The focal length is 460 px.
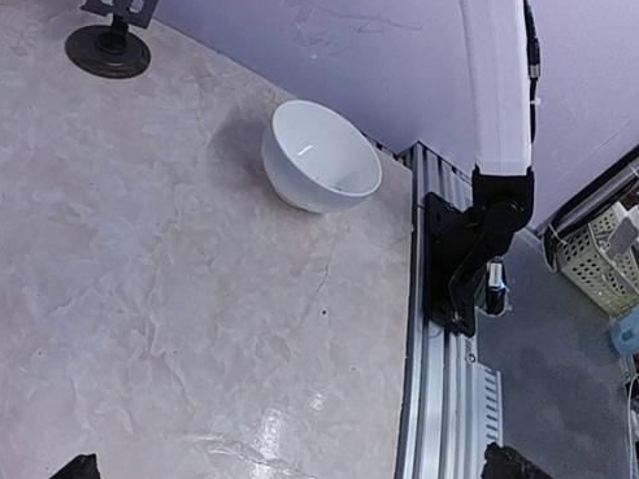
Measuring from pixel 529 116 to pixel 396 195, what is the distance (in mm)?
208

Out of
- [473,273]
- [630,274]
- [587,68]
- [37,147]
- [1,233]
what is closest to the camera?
[1,233]

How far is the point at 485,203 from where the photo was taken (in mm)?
452

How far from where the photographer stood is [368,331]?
401 mm

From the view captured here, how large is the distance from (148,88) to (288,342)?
285 mm

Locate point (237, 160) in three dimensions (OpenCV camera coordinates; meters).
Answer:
(-0.079, -0.077, 0.435)

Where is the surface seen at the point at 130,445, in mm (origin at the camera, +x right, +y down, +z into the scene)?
(-112, 124, 239)

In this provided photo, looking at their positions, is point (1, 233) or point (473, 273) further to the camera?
point (473, 273)

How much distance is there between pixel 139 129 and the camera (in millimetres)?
388

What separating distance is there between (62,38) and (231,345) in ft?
1.203

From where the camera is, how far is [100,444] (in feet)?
0.753

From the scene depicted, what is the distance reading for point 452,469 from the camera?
0.360 m

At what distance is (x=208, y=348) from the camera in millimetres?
308

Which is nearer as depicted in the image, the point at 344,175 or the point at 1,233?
the point at 1,233

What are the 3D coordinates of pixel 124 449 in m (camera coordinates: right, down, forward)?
(-0.115, 0.125, 0.236)

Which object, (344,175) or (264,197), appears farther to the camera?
(344,175)

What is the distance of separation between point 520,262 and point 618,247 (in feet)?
1.137

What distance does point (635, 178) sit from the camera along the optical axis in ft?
1.984

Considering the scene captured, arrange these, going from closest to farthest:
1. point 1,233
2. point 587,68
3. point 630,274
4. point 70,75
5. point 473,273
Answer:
point 1,233 < point 70,75 < point 473,273 < point 587,68 < point 630,274

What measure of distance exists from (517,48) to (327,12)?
11.59 inches

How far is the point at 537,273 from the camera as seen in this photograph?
656 millimetres

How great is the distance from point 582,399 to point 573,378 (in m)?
0.033

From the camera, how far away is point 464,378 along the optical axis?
1.411 ft
